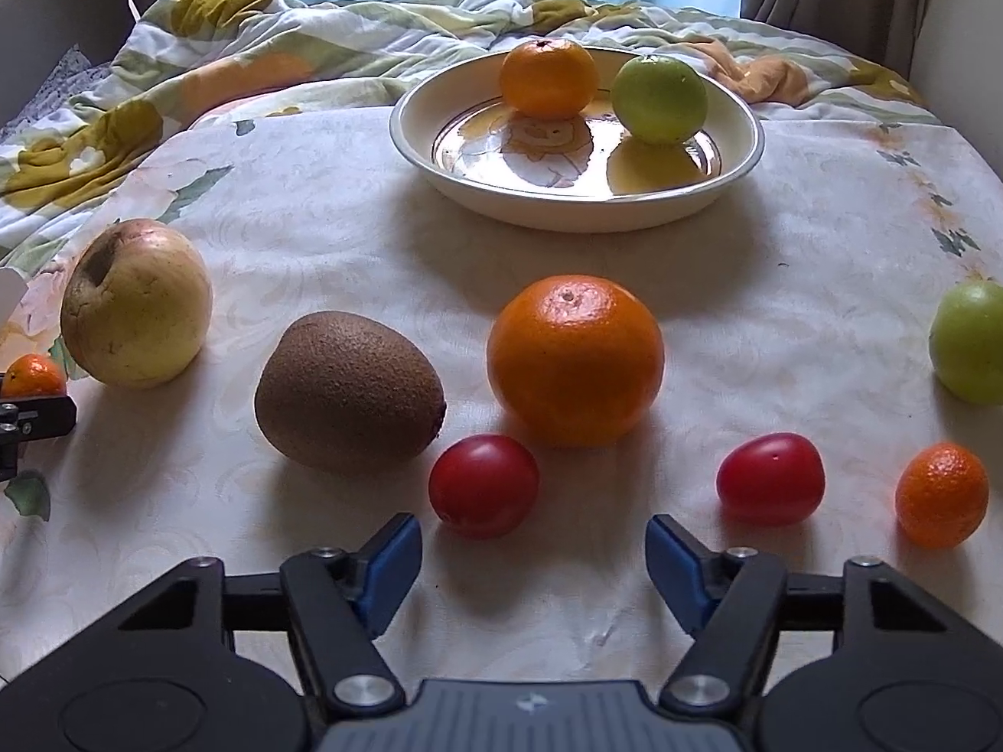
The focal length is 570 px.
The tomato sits 6.1 in from the camera.
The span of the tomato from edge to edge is 1.2 in.
